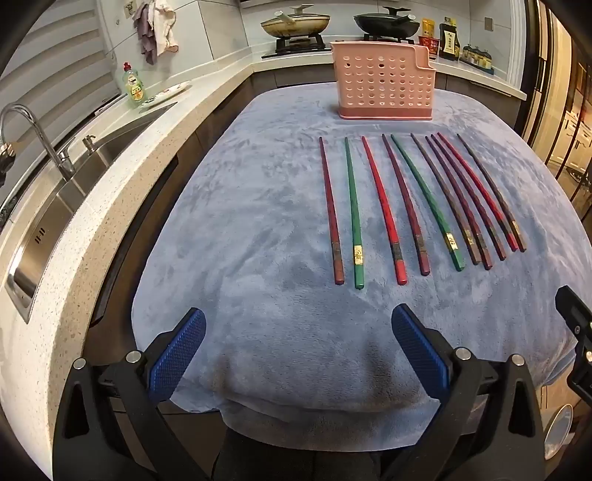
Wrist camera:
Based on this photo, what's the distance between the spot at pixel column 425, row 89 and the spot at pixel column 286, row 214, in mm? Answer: ~344 millimeters
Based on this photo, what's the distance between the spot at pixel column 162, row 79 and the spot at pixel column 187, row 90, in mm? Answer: ~361 millimeters
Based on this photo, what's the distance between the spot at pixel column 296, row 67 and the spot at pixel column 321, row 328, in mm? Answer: ~878 millimeters
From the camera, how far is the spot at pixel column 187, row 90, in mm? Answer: ~533 millimeters
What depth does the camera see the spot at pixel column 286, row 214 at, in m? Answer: ~0.239 meters
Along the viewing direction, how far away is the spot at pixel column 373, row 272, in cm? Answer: ~18.4 centimeters
